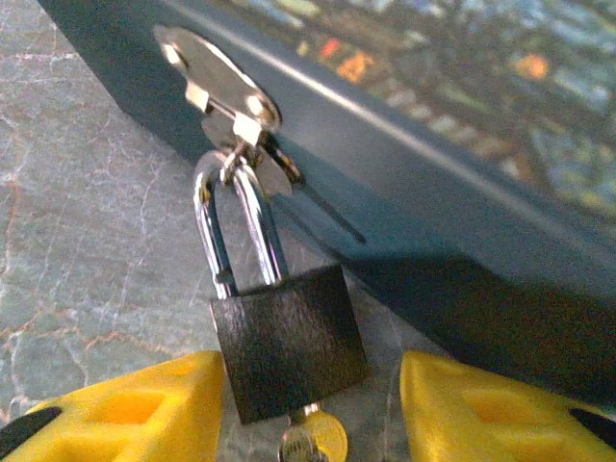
**Work out whether, in its camera frame, the gripper shifts up or down to point straight at the silver hasp at pixel (217, 82).**
up

**Starting from the current fingertip position, how should the arm move in the gripper frame to reach the padlock at pixel (289, 343), in inches? Leave out the unit. Positive means right and up and forward.**
-0.2, 0.7, -0.4

**Please give the horizontal and the vertical move that line up the jaws with the key at pixel (312, 442). Report lengths in inches. Leave out the unit. Count right and up as positive.**
0.0, -0.3

